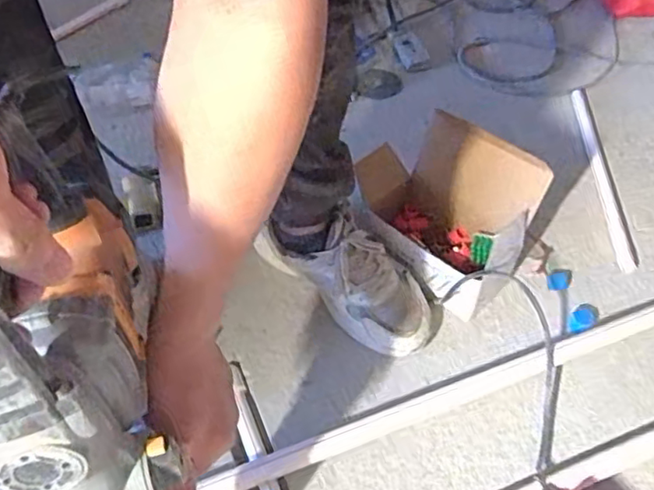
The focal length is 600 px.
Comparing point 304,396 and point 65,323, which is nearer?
point 65,323

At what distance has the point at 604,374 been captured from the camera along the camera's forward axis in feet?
2.472

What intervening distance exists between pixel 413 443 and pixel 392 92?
716mm

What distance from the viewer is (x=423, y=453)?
0.670 metres

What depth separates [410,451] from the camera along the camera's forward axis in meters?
0.670

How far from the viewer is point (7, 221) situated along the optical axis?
0.261 m

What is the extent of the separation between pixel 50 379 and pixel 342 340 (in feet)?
1.698

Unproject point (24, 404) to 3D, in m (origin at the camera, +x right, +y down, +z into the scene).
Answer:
(-0.136, 0.072, 0.270)

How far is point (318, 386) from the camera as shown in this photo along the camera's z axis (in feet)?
2.414

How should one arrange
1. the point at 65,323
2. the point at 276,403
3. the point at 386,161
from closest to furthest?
the point at 65,323, the point at 276,403, the point at 386,161

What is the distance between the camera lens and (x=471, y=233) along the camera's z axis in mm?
814

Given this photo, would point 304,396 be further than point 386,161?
No

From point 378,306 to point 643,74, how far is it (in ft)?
2.740

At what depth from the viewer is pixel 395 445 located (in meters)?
0.674

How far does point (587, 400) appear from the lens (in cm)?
72.9

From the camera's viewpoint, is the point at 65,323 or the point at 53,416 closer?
the point at 53,416

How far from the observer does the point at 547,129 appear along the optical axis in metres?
1.054

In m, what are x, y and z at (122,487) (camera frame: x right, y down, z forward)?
(-0.118, 0.140, 0.348)

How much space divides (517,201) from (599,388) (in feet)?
0.821

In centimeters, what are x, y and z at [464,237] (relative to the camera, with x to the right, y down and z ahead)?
(18.8, -1.0, 82.3)

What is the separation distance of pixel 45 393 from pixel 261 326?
1.637 feet

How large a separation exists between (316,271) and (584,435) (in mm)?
369

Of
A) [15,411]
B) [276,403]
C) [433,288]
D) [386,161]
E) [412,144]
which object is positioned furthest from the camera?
[412,144]
